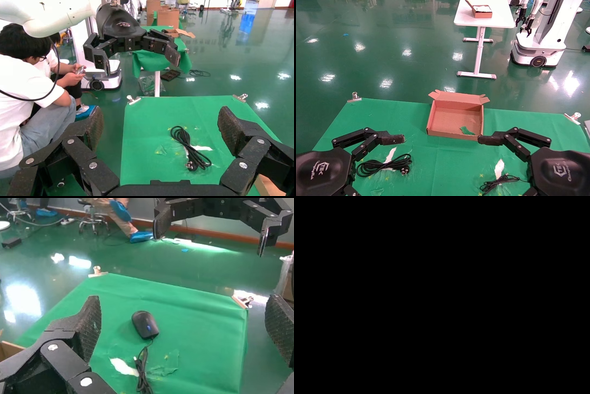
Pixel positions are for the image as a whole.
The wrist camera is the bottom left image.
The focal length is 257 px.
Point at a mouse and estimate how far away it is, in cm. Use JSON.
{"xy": [144, 324], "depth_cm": 68.9}
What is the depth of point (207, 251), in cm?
261.9
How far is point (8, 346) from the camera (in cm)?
57.3
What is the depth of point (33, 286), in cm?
199.2
